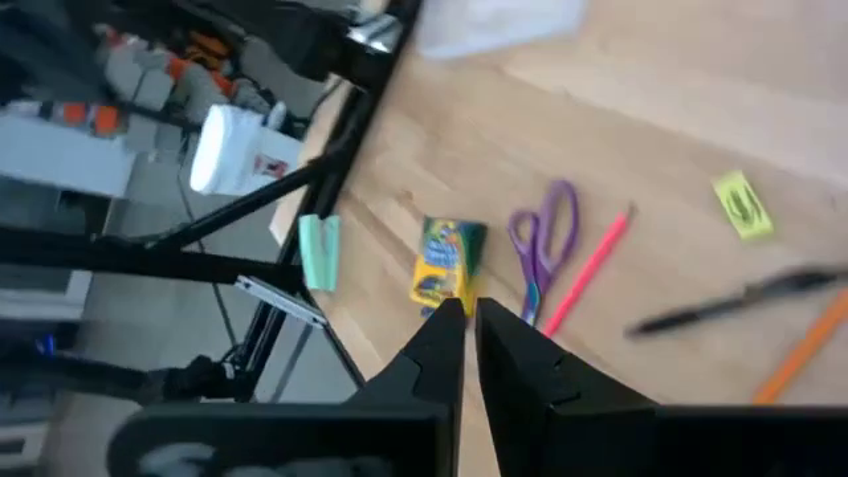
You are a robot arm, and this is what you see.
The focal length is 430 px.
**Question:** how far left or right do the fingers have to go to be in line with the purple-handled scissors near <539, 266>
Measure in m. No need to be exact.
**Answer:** 0.10 m to the right

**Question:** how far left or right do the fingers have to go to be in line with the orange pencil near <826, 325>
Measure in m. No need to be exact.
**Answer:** 0.23 m to the right

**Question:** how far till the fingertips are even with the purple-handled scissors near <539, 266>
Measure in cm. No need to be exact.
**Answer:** approximately 27 cm

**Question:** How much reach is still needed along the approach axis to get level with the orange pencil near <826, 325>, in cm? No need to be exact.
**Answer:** approximately 13 cm

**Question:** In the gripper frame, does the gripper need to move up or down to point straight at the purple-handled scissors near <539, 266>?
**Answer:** down

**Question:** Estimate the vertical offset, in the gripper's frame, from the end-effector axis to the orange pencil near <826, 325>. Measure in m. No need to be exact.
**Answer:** 0.08 m down

